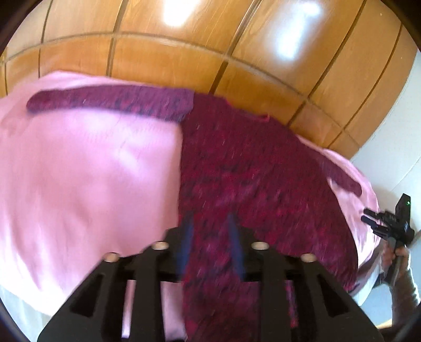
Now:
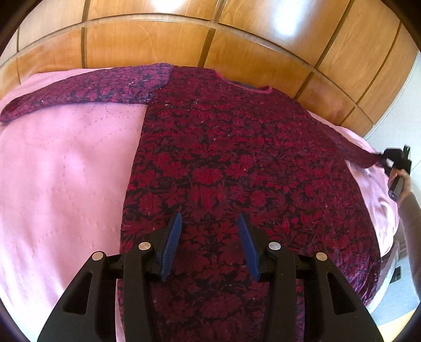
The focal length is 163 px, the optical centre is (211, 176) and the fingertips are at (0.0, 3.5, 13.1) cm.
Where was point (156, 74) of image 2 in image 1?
[183, 99]
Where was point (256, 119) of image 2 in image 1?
[259, 143]
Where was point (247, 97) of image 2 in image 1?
[251, 125]
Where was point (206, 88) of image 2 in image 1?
[222, 116]
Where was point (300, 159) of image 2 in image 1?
[288, 173]
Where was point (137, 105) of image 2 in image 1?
[172, 123]
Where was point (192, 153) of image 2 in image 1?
[216, 166]
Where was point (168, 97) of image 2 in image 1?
[197, 120]
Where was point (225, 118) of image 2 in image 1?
[238, 140]
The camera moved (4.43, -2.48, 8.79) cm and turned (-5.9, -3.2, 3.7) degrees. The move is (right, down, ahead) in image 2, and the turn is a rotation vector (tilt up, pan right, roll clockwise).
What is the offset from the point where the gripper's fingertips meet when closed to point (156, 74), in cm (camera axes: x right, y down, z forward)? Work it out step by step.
Match in image 1: (183, 99)
Lens distortion: too large to triangulate
Estimated depth ≈ 24.0 cm
Right of the camera ≈ -9.9 cm
Down from the camera ≈ -18.4 cm
From the fingertips = (right, down, depth) - fingertips = (-9.9, -18.4, 24.0) - (0.0, 3.5, 13.1) = (-9.9, -21.9, 10.9) cm
If I closed now, would that point be between the fingertips? no
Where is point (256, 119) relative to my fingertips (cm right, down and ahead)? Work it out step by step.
Match in image 1: (259, 143)
Lens distortion: too large to triangulate
Estimated depth ≈ 23.8 cm
Right of the camera ≈ 7.2 cm
Down from the camera ≈ -8.9 cm
From the fingertips = (right, down, depth) - fingertips = (7.2, -8.9, 23.8) - (0.0, 3.5, 13.1) = (7.2, -12.4, 10.7) cm
If I closed now, would that point be between the fingertips? no
